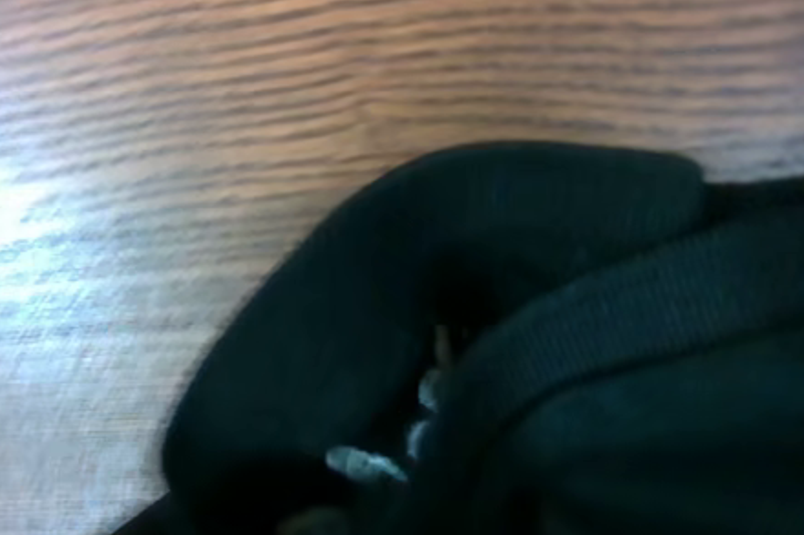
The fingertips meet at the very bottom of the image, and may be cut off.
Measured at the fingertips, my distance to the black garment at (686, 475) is 6 centimetres.
